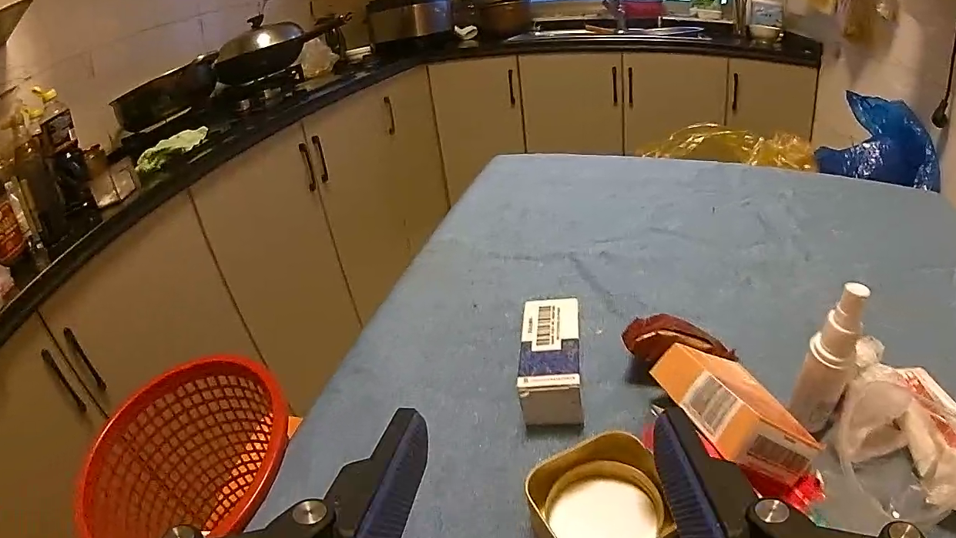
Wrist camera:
(1) Looking at the blue-and-white box at (x=551, y=399), how wide is it?
A) 5 cm
B) 8 cm
C) 13 cm
D) 3 cm
Solution: D
(2) Identify whichever of the red basket at (x=191, y=451) and the gold tin at (x=611, y=455) lies farther from the camera.
A) the gold tin
B) the red basket
Solution: B
